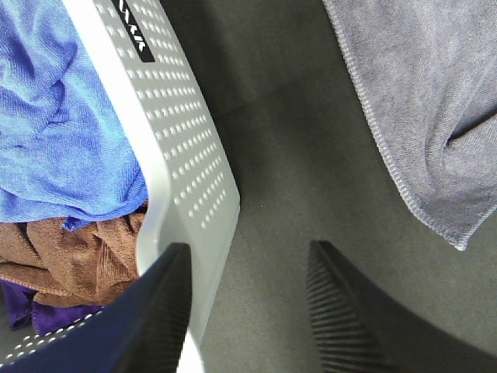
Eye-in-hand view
gripper advance needed to reach the towel located at 420,56:
18 centimeters
fingertips to the bright blue cloth located at 70,165:
19 centimeters
TCP lateral offset to the blue-purple cloth located at 47,318:
15 centimeters left
the towel located at 420,56 left/right of gripper:
right
fingertip approach distance the blue-purple cloth located at 47,318:
14 centimeters
